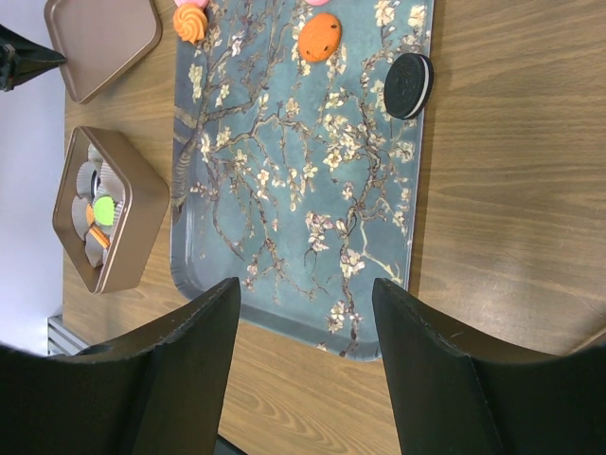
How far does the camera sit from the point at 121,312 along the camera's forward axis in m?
0.582

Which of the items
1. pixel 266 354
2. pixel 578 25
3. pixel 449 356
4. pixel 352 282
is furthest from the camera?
pixel 266 354

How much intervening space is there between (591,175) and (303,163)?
218mm

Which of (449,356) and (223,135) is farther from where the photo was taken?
(223,135)

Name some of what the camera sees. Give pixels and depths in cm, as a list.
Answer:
- tray (284, 190): 36.2 cm
- tin (142, 204): 46.1 cm
- lid (104, 37): 54.2 cm

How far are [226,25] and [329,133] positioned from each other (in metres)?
0.191

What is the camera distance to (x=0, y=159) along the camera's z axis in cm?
66.1

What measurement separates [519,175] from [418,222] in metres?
0.077

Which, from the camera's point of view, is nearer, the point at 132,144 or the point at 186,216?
the point at 186,216

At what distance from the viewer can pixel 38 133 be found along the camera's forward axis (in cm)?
69.5

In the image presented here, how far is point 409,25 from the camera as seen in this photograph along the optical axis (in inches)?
11.13

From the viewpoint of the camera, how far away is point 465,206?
269mm

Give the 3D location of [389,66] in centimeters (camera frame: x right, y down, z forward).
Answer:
(6.6, -13.0, 29.3)

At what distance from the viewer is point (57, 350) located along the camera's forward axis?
747 mm

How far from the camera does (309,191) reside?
1.131 ft

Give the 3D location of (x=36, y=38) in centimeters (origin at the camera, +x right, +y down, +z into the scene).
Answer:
(-50.1, -35.5, 67.9)

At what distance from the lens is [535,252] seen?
0.801 feet

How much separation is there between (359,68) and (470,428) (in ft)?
0.980
